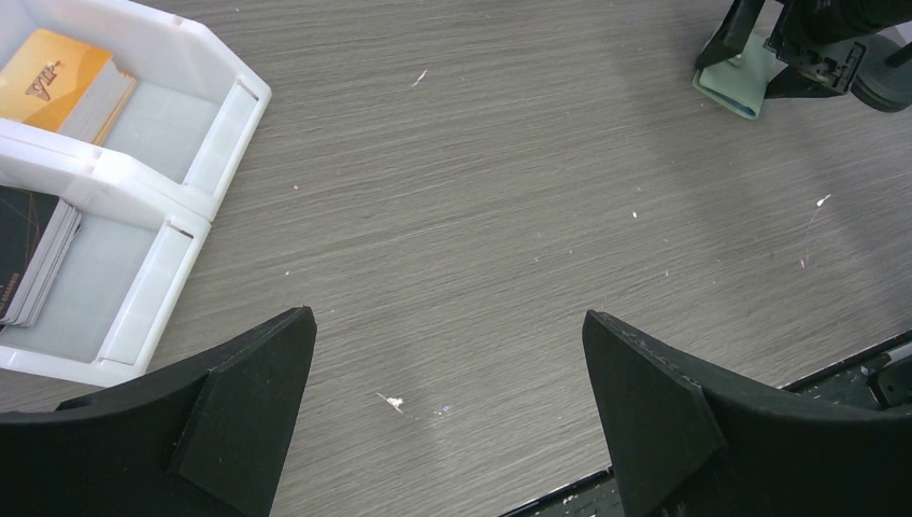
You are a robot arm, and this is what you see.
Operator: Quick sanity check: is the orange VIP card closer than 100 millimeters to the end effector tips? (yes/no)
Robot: No
